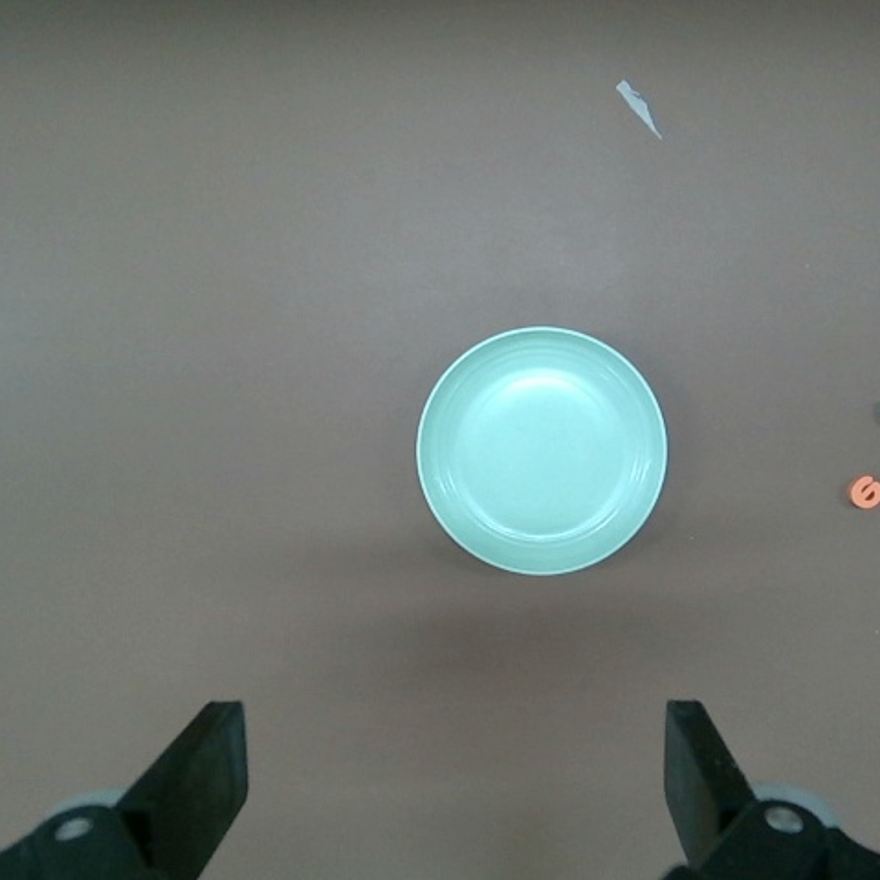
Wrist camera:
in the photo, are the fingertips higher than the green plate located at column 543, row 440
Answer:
Nope.
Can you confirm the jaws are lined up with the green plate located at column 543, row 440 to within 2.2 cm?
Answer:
Nope
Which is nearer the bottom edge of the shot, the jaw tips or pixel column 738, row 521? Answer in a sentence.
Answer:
The jaw tips are nearer the bottom of the shot than pixel column 738, row 521.
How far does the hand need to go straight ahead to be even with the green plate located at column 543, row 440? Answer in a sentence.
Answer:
The gripper's remaining advance to be level with the green plate located at column 543, row 440 is 417 mm.
